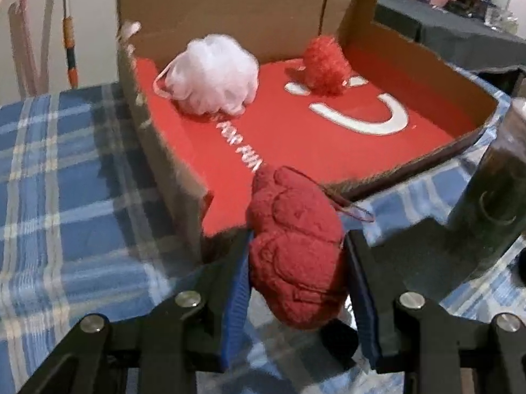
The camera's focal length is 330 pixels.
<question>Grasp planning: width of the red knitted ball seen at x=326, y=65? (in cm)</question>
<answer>I'd put it at 5.6 cm.</answer>
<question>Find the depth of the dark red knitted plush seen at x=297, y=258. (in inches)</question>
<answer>4.0 in.</answer>
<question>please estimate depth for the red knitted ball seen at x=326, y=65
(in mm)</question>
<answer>Its depth is about 380 mm.</answer>
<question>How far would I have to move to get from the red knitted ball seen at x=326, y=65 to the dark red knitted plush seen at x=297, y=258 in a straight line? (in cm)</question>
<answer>~31.4 cm</answer>
